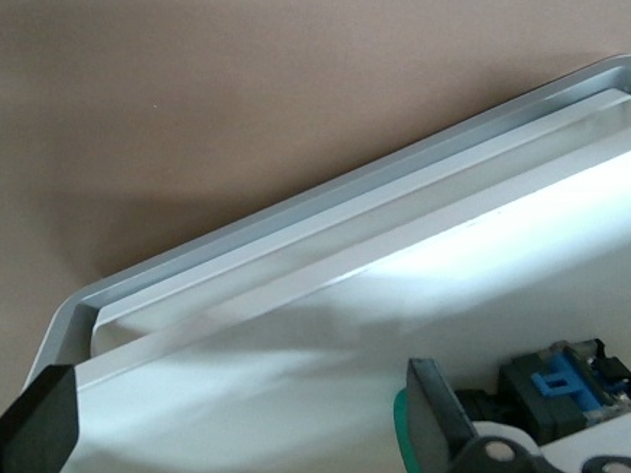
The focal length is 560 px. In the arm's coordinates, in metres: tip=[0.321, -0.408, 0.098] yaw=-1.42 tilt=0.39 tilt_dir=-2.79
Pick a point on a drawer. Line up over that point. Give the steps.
Drawer: pixel (392, 258)
Going straight down, the gripper lands at: (244, 340)
Gap right in the picture ≈ 0.046 m
Gap up in the picture ≈ 0.027 m
Picture right, in the arm's axes = (cos(yaw), sin(yaw)) = (cos(-1.42), sin(-1.42)) = (0.150, -0.989)
Picture up, in the arm's axes = (-sin(yaw), cos(yaw)) = (0.989, 0.150)
Move = gap right × picture right + gap up × picture up = 0.046 × (0.150, -0.989) + 0.027 × (0.989, 0.150) = (0.034, -0.041) m
Target = tip + move = (0.321, -0.408) + (0.034, -0.041) = (0.355, -0.449) m
Distance to move = √(0.034² + (-0.041)²) = 0.053 m
Lined up already (within 0.02 m)? 0.053 ≥ 0.02, so no
